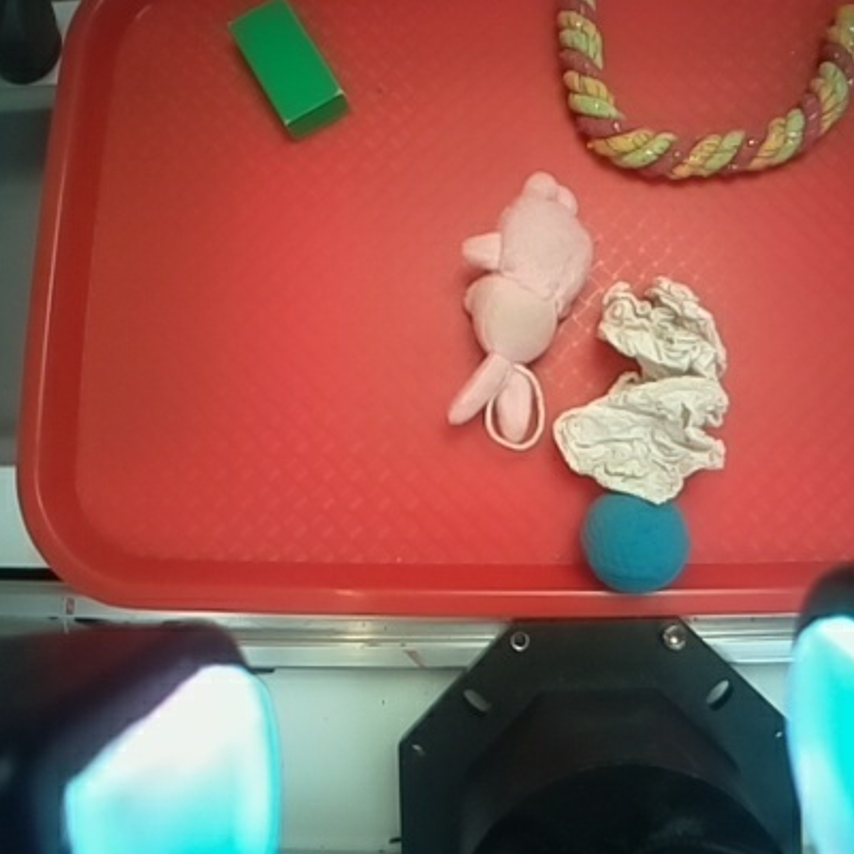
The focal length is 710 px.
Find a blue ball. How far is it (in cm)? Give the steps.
Pixel: (635, 545)
Edges: (581, 535), (688, 555)
Span in pixels = sqrt((688 - 581)^2 + (555 - 535)^2) = 109 px
Real span: about 4.0 cm
Distance = focal length * real span / span in pixels = 710 * 4.0 / 109 = 26.1 cm
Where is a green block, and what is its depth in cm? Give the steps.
Pixel: (289, 67)
Edges: (259, 84), (320, 48)
Span in pixels = sqrt((320 - 259)^2 + (84 - 48)^2) = 71 px
Real span: about 3.0 cm
Distance = focal length * real span / span in pixels = 710 * 3.0 / 71 = 30.0 cm
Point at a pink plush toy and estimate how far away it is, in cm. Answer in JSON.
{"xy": [522, 289], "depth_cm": 26.7}
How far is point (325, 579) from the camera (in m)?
0.27
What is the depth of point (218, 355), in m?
0.29
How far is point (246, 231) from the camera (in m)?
0.30
